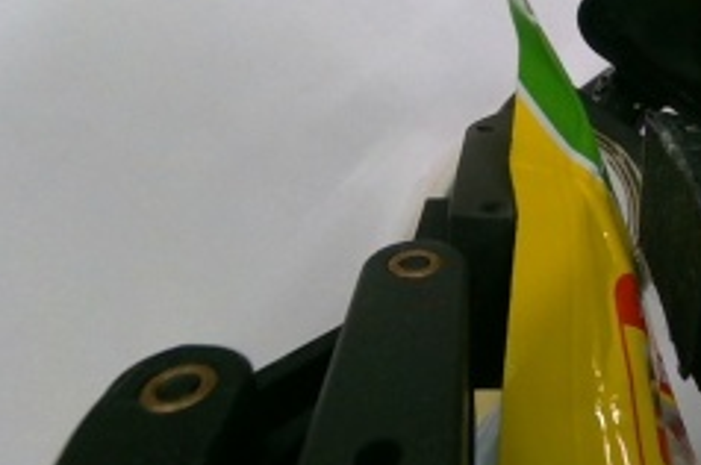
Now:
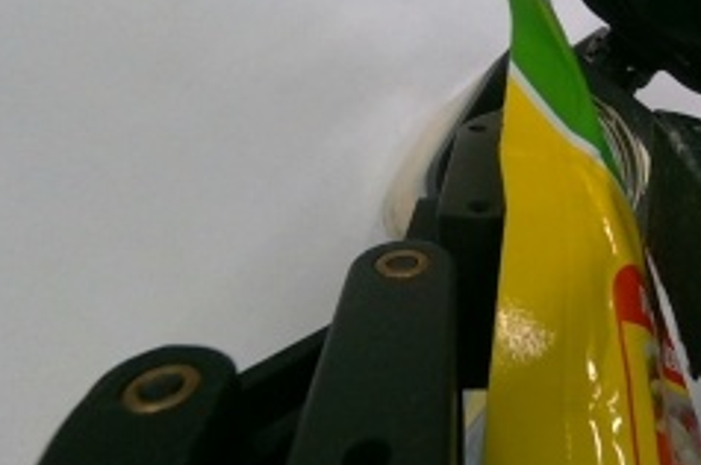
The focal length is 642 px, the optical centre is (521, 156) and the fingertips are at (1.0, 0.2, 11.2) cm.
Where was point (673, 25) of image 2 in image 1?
[673, 63]
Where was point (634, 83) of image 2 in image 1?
[641, 121]
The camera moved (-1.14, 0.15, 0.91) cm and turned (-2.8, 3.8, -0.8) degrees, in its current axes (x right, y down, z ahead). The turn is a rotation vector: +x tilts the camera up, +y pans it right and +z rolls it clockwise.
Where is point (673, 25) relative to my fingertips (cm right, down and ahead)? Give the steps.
Same point in image 1: (673, 63)
Lens distortion: small
Without the rotation = (673, 63) rotated by (2.8, -3.8, 0.8) degrees = (631, 34)
Parallax in x = 631 - 673 = -42 px
Pixels from centre = 631 - 521 = 110 px
Depth = (focal length * move right - pixels from centre * move ahead) / parallax = (642 * (-1.14) - 110 * 0.91) / (-42) = (-731.88 - 100.1) / (-42) = -831.98 / (-42) = 19.8 cm
Right of the camera = (x - centre x) * depth / focal length = (673 - 521) * 19.8 / 642 = 4.7 cm
Down from the camera = (y - centre y) * depth / focal length = (25 - 156) * 19.8 / 642 = -4.0 cm
From the fingertips = (right, down, depth) - fingertips = (4.7, -4.0, 19.8) - (1.0, 0.2, 11.2) = (3.7, -4.2, 8.6) cm
Between the fingers? no
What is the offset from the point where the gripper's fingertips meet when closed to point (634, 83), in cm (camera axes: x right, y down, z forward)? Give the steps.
Same point in image 1: (641, 121)
Lens distortion: small
Without the rotation = (641, 121) rotated by (2.8, -3.8, 0.8) degrees = (598, 91)
Parallax in x = 598 - 634 = -36 px
Pixels from centre = 598 - 521 = 77 px
Depth = (focal length * move right - pixels from centre * move ahead) / parallax = (642 * (-1.14) - 77 * 0.91) / (-36) = (-731.88 - 70.07) / (-36) = -801.95 / (-36) = 22.3 cm
Right of the camera = (x - centre x) * depth / focal length = (634 - 521) * 22.3 / 642 = 3.9 cm
Down from the camera = (y - centre y) * depth / focal length = (83 - 156) * 22.3 / 642 = -2.5 cm
From the fingertips = (right, down, depth) - fingertips = (3.9, -2.5, 22.3) - (1.0, 0.2, 11.2) = (2.9, -2.7, 11.1) cm
Between the fingers? no
